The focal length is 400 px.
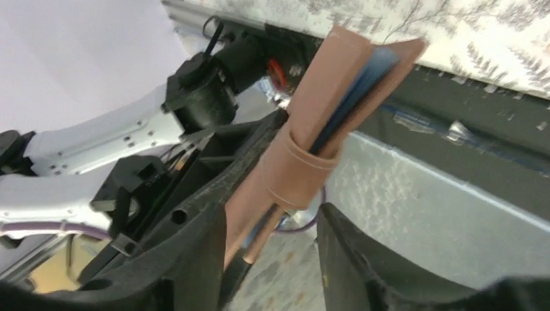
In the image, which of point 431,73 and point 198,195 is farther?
point 431,73

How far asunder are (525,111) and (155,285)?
297 millimetres

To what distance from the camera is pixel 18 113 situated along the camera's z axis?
0.663 m

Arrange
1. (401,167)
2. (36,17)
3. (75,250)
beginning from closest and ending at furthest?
1. (401,167)
2. (36,17)
3. (75,250)

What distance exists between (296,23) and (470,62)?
20.6 centimetres

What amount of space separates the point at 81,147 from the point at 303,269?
201.2cm

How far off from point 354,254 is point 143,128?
1.380 ft

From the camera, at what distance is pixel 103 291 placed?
6.5 cm

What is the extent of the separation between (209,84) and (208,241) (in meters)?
0.366

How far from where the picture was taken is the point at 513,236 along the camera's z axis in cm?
37.0

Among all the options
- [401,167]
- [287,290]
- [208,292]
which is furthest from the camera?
[287,290]

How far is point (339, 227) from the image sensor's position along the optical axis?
0.111 m

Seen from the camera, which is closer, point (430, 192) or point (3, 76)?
point (430, 192)

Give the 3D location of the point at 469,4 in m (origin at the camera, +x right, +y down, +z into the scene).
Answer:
(0.131, -0.102, 0.265)

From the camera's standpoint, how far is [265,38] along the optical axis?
19.61 inches

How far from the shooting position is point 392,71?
0.429ft

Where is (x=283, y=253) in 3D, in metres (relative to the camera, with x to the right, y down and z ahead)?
(0.051, 0.603, 2.420)

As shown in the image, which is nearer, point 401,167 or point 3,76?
point 401,167

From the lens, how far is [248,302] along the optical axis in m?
2.310

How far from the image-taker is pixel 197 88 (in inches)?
17.94

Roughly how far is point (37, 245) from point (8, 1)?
0.457 metres

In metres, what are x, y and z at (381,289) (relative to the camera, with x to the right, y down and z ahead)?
(0.018, 0.023, 0.066)

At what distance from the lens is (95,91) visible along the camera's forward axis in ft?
2.386
